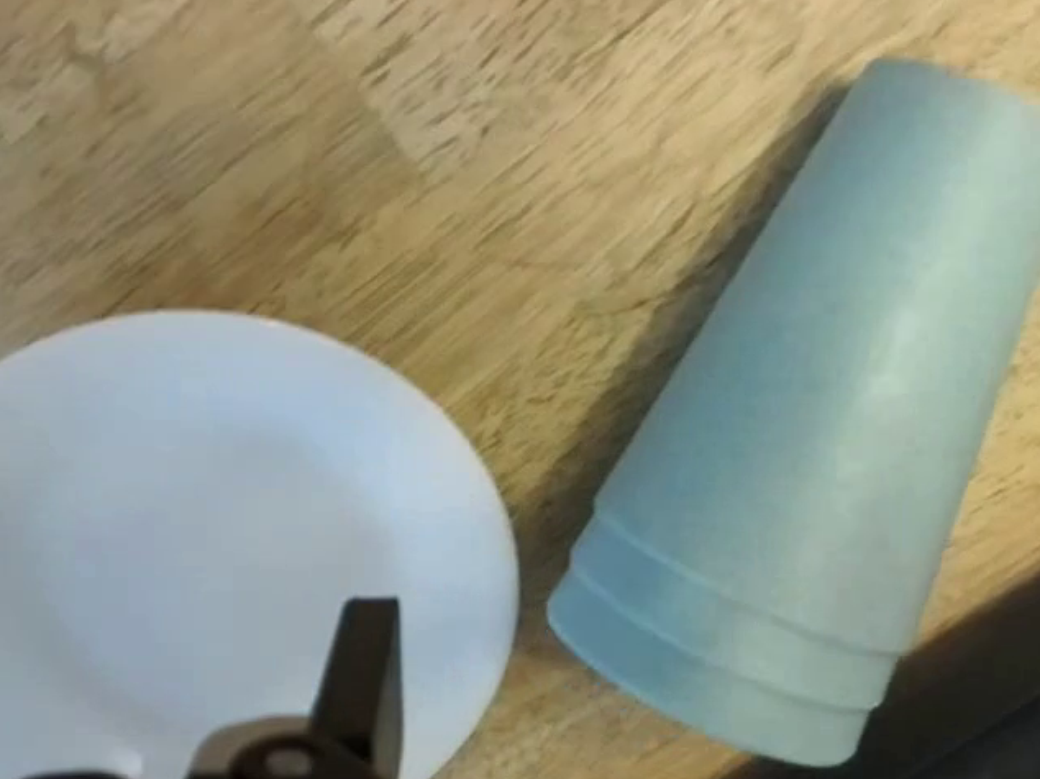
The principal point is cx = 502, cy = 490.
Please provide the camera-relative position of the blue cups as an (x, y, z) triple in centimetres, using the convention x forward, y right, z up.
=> 27.1, 7.2, 2.0
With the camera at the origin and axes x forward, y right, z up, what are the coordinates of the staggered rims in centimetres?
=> 27.5, 4.9, -3.6
